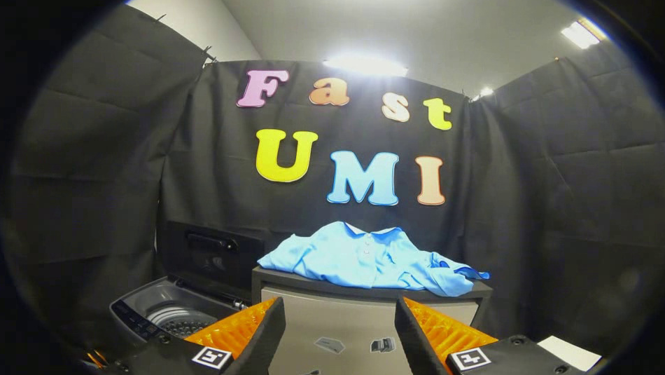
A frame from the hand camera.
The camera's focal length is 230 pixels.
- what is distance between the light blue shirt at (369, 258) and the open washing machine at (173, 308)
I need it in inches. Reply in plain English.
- The actual distance between the light blue shirt at (369, 258) and the open washing machine at (173, 308) is close to 24.8 in.
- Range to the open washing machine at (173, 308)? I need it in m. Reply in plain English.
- The estimated depth of the open washing machine at (173, 308) from the camera is 0.481 m.
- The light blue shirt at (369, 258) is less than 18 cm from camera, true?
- no
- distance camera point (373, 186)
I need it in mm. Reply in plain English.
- The distance from the camera to point (373, 186) is 1173 mm.
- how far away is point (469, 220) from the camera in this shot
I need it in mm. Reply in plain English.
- The depth of point (469, 220) is 1130 mm.
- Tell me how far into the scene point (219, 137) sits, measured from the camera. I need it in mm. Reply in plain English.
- Point (219, 137) lies at roughly 1121 mm from the camera.
